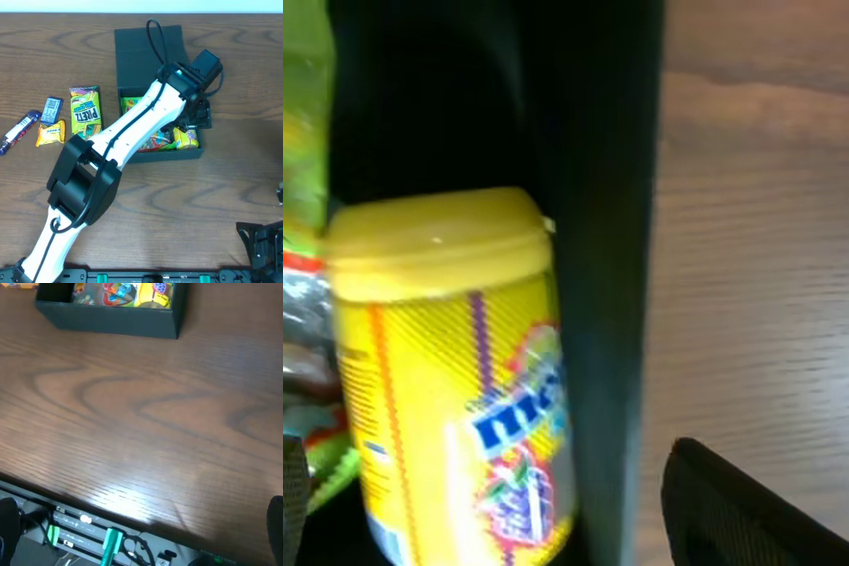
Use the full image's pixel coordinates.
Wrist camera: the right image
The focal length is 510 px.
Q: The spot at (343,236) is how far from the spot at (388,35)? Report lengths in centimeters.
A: Approx. 6 centimeters
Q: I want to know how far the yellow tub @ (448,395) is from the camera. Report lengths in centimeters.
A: Approx. 11 centimeters
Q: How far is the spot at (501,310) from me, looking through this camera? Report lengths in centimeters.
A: Approx. 11 centimeters
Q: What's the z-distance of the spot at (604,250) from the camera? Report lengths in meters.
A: Approx. 0.11 meters
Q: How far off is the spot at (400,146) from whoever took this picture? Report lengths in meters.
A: Approx. 0.14 meters
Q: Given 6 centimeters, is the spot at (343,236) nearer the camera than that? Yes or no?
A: No
